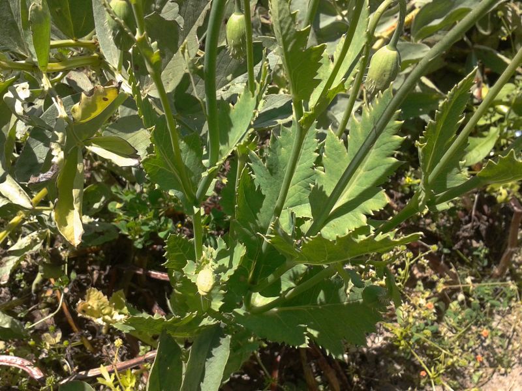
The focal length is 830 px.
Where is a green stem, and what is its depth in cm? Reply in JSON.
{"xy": [295, 290], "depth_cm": 87.0}
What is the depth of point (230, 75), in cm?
96.2
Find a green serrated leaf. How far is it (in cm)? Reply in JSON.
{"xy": [363, 177], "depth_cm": 81.6}
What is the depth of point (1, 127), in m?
0.93
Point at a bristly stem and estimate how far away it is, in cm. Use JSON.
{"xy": [198, 232], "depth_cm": 83.8}
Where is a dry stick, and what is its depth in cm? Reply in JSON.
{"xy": [112, 367], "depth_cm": 98.9}
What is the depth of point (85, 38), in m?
0.98
